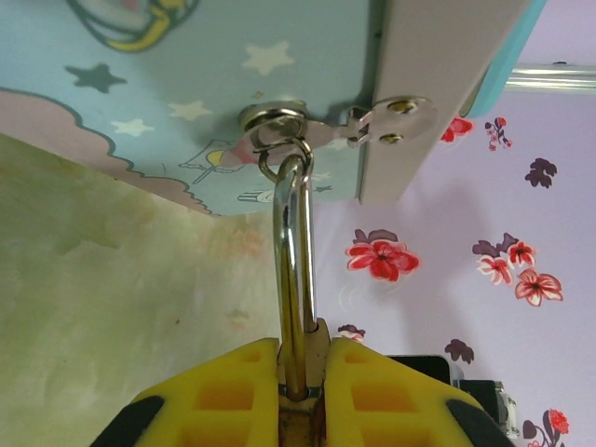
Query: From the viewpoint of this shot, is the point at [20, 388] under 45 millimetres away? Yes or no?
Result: No
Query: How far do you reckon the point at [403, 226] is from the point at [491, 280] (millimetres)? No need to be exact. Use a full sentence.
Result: Between the point at [403, 226] and the point at [491, 280], the distance is 159 millimetres.
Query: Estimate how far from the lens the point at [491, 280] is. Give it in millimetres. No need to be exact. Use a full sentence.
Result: The point at [491, 280] appears at a camera distance of 577 millimetres.
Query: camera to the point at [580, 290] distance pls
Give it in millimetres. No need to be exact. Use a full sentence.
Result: The point at [580, 290] appears at a camera distance of 560 millimetres.
